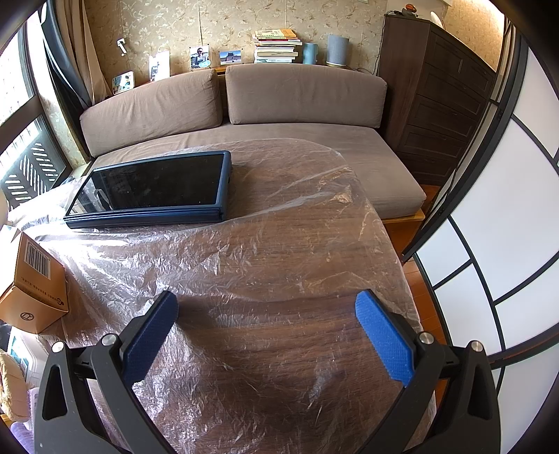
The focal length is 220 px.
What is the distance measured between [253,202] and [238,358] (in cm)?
9.8

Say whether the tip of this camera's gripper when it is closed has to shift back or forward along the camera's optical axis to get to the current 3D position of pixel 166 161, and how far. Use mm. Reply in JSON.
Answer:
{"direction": "forward", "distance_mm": 28}

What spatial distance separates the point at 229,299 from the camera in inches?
4.22

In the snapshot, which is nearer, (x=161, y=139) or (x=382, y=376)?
(x=382, y=376)

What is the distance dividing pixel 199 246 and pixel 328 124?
1249 mm

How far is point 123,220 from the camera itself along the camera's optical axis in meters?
0.130

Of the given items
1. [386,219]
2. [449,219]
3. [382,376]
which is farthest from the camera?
[386,219]

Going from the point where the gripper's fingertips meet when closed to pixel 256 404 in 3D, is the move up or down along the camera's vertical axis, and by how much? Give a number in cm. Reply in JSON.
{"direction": "down", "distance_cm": 4.1}

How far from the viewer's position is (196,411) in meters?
0.073

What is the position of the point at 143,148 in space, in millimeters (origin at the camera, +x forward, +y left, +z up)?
(999, 725, 501)

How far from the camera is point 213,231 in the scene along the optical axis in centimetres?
13.1

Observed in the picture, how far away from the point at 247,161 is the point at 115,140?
53.09 inches

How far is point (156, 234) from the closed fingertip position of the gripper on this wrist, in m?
0.086

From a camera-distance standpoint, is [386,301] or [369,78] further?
[369,78]

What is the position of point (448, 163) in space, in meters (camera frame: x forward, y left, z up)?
(1.138, -1.342, 0.547)

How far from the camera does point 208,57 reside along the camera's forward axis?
0.922 m

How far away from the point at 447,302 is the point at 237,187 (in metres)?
0.985

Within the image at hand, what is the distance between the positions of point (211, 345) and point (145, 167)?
14.9 centimetres

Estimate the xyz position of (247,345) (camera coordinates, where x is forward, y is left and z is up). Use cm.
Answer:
(9.4, 1.1, -5.3)

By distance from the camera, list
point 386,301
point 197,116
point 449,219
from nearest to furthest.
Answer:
point 386,301
point 449,219
point 197,116

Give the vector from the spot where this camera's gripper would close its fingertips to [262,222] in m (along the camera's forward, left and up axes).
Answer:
(0.006, 0.006, 0.045)

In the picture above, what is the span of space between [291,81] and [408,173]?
2.496 feet

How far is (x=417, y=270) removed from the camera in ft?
3.021

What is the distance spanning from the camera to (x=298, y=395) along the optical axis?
79mm

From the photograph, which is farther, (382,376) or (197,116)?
(197,116)

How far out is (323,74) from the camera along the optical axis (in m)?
0.889

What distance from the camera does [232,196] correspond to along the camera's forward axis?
0.487 feet
